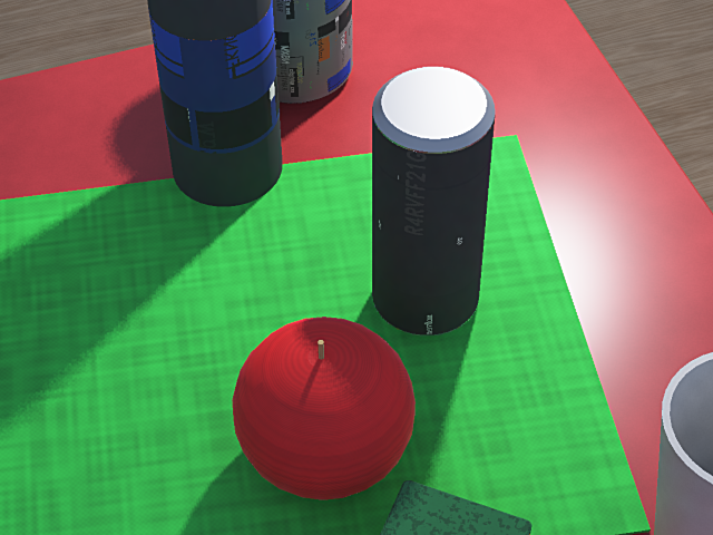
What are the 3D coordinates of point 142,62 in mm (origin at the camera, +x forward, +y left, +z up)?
(857, 125, 119)

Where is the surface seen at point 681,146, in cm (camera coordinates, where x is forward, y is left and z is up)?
(173.5, -38.0, 14.1)

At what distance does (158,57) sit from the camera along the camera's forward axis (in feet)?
2.36

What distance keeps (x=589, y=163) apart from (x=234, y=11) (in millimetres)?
226

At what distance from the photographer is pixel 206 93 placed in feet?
2.35

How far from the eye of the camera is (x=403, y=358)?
2.340ft

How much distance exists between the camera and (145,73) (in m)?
0.85

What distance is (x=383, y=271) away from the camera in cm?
69.6

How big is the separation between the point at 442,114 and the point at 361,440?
0.469ft

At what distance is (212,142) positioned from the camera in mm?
743

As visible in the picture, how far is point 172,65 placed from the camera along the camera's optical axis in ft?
2.34

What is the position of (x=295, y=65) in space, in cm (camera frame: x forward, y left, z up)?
(80.4, 3.3, 11.0)

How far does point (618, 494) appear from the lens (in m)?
0.66

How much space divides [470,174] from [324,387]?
0.370ft

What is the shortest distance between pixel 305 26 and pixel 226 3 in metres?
0.11

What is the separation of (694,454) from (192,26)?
0.30 m

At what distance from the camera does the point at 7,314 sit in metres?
0.73

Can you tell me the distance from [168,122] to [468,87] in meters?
0.18

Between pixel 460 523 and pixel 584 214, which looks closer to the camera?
pixel 460 523
